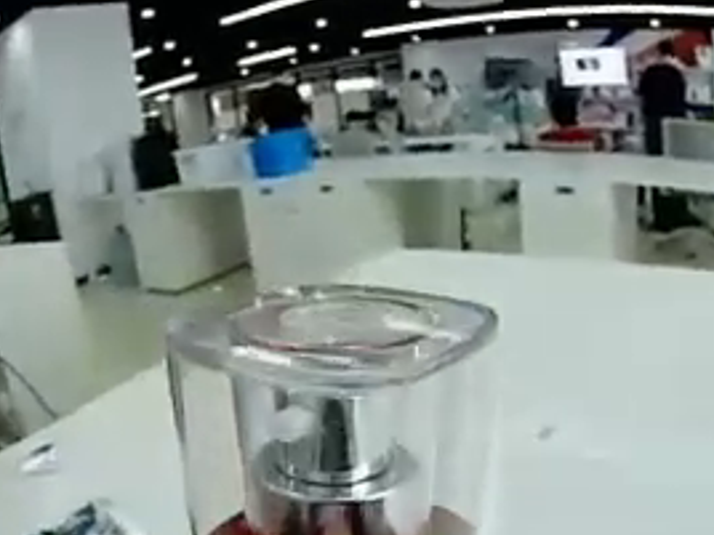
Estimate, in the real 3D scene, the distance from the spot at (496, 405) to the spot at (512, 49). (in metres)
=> 5.7
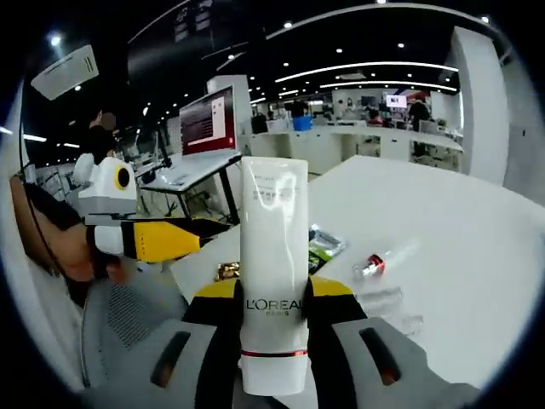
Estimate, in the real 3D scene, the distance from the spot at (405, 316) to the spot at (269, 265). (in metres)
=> 0.3
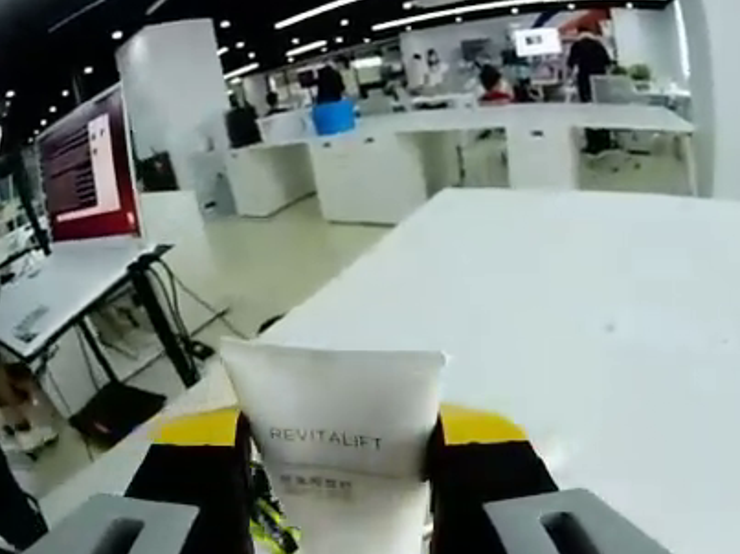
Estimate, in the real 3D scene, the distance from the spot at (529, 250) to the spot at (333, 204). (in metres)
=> 2.7
